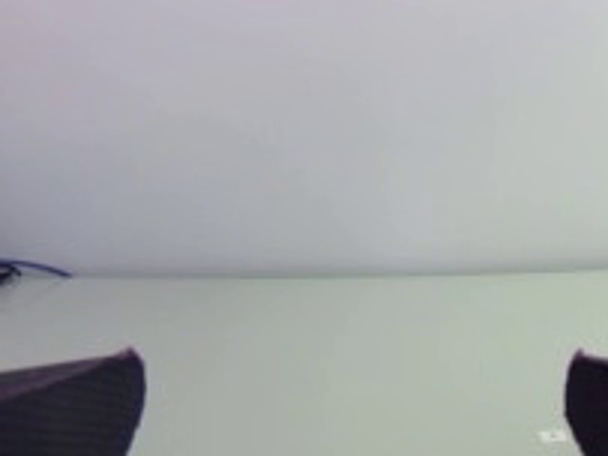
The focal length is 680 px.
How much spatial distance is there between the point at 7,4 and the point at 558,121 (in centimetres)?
69.0

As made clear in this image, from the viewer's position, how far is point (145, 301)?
29.02 inches

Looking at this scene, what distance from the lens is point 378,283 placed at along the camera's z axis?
2.529 ft

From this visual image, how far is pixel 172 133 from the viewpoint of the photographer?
786mm

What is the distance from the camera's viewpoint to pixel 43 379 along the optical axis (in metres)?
0.08

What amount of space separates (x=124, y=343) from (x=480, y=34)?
51.2cm

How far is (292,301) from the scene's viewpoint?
2.387ft

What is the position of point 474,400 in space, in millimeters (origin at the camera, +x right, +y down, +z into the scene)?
(128, 131, 491)

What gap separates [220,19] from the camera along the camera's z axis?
2.464 ft

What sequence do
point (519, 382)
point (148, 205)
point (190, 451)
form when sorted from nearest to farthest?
1. point (190, 451)
2. point (519, 382)
3. point (148, 205)

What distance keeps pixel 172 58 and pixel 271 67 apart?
117 mm

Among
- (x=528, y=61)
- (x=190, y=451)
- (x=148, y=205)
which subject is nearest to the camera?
(x=190, y=451)

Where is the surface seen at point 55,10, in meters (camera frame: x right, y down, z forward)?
(-0.305, -0.259, 0.756)

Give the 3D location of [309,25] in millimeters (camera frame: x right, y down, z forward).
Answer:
(5, -229, 748)

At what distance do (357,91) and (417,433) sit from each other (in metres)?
0.43

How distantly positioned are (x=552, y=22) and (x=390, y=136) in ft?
0.78

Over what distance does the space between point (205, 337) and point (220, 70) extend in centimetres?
31.4

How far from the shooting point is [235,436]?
0.46 m

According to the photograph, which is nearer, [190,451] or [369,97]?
[190,451]

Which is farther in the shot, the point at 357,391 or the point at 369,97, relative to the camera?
the point at 369,97

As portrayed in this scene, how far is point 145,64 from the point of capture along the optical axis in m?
0.77

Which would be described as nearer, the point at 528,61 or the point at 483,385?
the point at 483,385

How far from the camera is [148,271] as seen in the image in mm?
829
